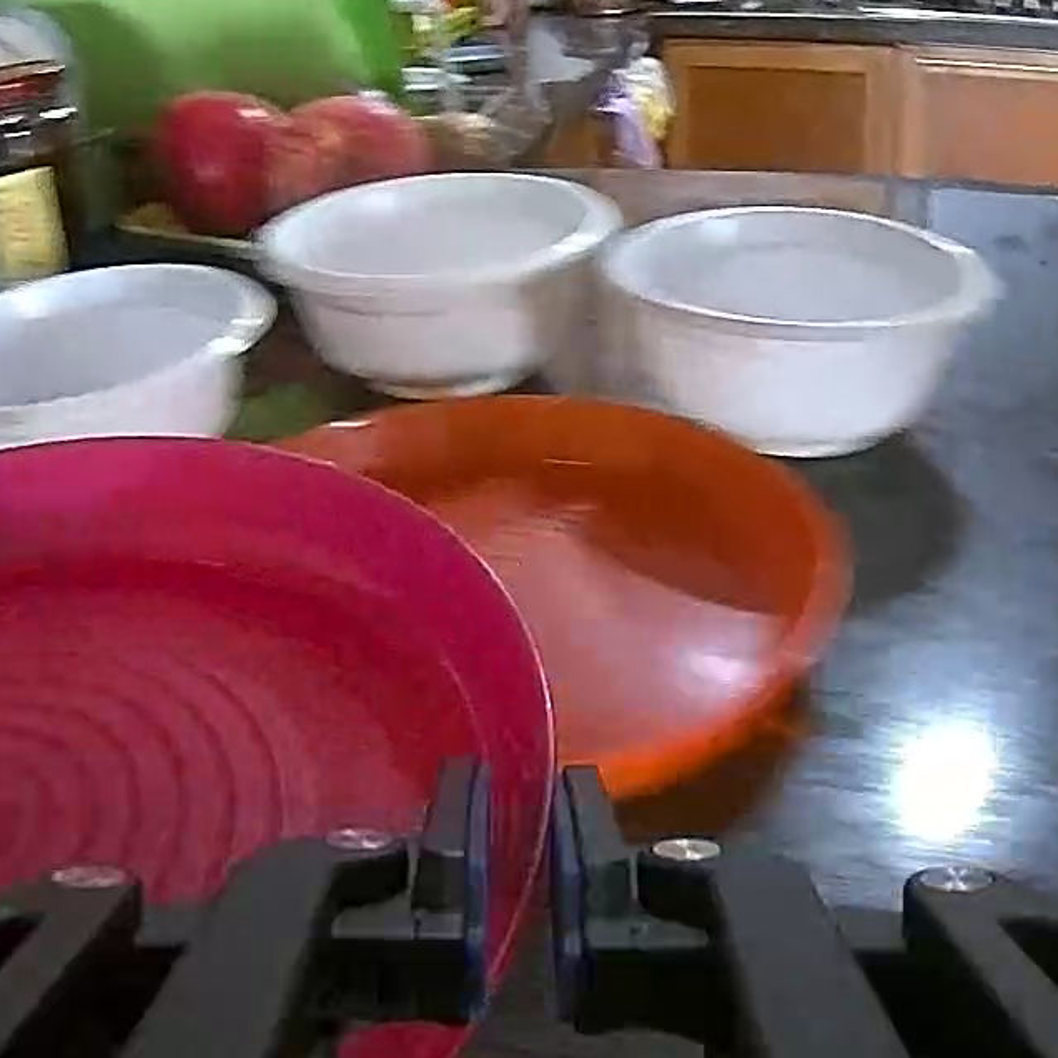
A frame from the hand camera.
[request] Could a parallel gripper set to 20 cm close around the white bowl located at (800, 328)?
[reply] yes
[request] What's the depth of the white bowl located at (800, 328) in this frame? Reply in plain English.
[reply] The z-distance from the camera to the white bowl located at (800, 328) is 36.5 cm.
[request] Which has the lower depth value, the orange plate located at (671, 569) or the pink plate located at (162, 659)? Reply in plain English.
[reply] Depth-wise, of the orange plate located at (671, 569) and the pink plate located at (162, 659), the nearer is the pink plate.
